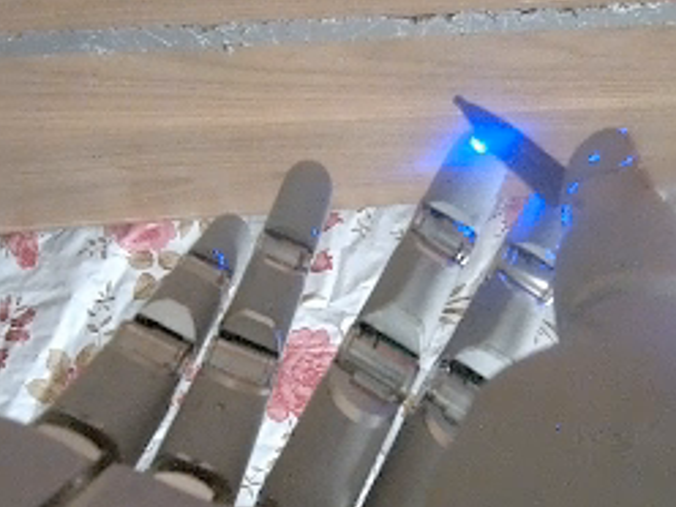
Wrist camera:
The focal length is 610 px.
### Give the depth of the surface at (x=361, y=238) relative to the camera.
58.7 centimeters

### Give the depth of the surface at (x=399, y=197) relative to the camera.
57.5 centimeters

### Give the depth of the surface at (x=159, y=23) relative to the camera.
31.2 centimeters

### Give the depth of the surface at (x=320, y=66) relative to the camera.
36.2 centimeters

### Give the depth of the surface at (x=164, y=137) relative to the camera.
41.7 centimeters

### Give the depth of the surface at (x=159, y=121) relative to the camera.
39.7 centimeters

